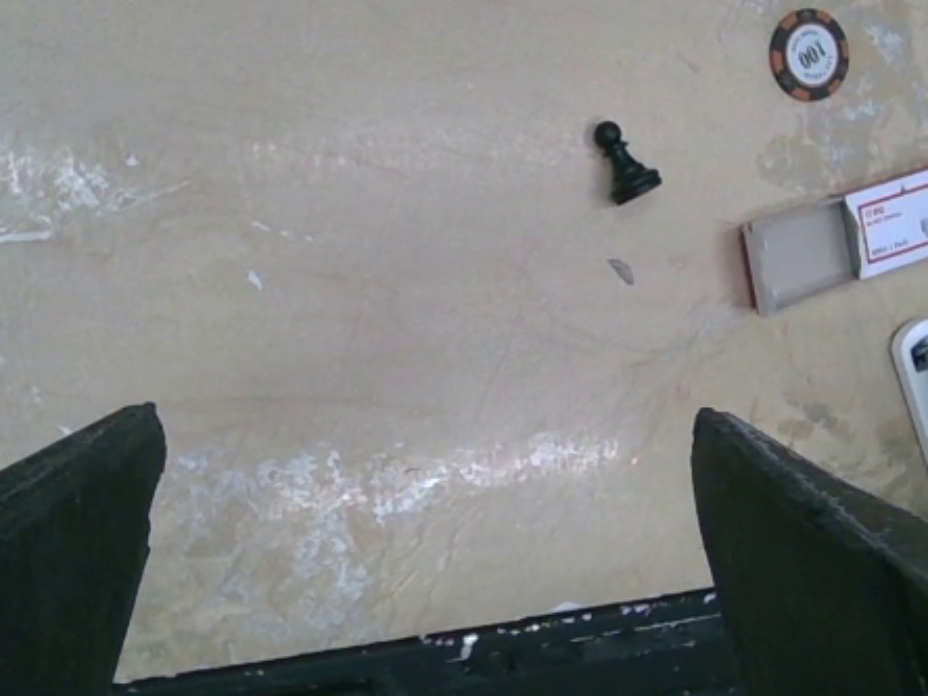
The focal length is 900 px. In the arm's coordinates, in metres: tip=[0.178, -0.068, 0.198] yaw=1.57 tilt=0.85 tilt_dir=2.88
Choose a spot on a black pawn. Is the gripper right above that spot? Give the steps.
Black pawn: at (636, 180)
Spot straight below the gripper: (298, 328)
Offset right in the image ≈ 0.127 m
Offset up in the image ≈ 0.056 m
Image right, in the arm's axes = (cos(yaw), sin(yaw)) = (cos(1.57), sin(1.57)) = (0.001, 1.000)
Image up, in the arm's axes = (-sin(yaw), cos(yaw)) = (-1.000, 0.001)
Move = offset right × image right + offset up × image up = 0.127 × (0.001, 1.000) + 0.056 × (-1.000, 0.001) = (-0.056, 0.127) m
Goal = tip + move = (0.178, -0.068) + (-0.056, 0.127) = (0.122, 0.059) m
Length of the move = √((-0.056)² + 0.127²) = 0.139 m
Lined up (within 0.02 m)? 0.139 ≥ 0.02, so no
